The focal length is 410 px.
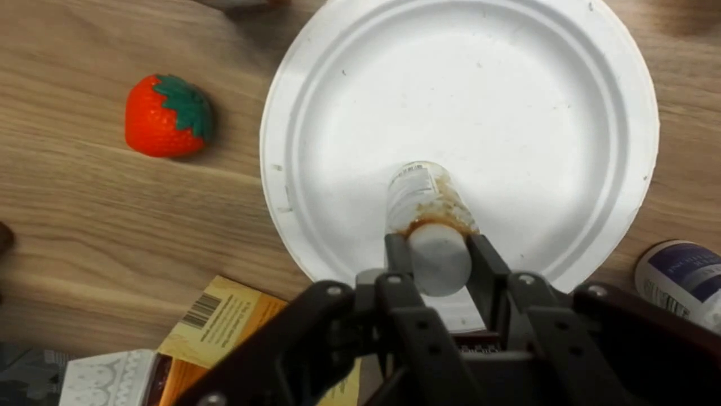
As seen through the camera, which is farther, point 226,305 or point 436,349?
point 226,305

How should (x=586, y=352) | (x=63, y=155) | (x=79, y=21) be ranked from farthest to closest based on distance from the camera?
(x=63, y=155) → (x=79, y=21) → (x=586, y=352)

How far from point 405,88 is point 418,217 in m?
0.102

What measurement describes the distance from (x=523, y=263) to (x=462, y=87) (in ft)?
0.390

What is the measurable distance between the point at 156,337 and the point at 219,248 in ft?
0.303

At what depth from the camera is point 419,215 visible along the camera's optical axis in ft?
0.555

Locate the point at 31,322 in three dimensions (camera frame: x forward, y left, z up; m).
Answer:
(0.310, 0.248, -0.087)

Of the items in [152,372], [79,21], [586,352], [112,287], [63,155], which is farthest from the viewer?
[112,287]

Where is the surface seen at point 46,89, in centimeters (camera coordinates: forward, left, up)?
(25.4, 19.4, 7.1)

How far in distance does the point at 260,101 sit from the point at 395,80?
0.268ft

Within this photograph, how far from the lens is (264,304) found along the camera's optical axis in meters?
0.275

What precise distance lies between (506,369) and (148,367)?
193 mm

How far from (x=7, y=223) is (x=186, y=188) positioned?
13.3cm

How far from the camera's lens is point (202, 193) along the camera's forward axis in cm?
26.9

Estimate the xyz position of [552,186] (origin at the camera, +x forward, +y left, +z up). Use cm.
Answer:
(25.3, -11.6, 1.1)

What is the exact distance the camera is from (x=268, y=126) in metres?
0.233

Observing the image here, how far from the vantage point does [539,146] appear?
24.5 cm

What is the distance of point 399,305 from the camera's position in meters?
0.112

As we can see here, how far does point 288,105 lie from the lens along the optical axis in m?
0.230

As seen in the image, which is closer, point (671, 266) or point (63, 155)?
point (671, 266)

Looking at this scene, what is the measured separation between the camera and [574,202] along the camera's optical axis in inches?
9.90

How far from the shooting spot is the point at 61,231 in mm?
284

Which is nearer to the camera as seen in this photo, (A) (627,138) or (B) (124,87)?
(A) (627,138)
